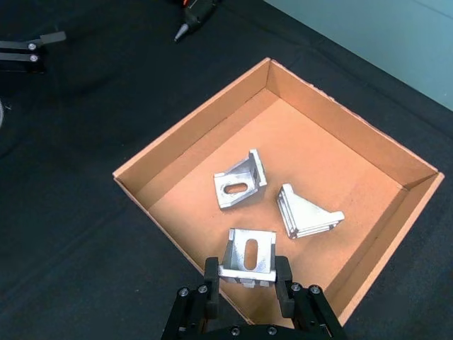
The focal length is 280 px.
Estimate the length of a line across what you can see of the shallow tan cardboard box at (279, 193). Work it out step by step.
Actual span ≈ 20.0 cm
Opposite edges: (176, 124), (384, 264)
Span in pixels = √((384 − 176)² + (264 − 124)²) = 251 px
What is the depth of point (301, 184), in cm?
27.0
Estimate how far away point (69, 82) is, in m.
0.325
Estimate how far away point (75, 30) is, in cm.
36.6
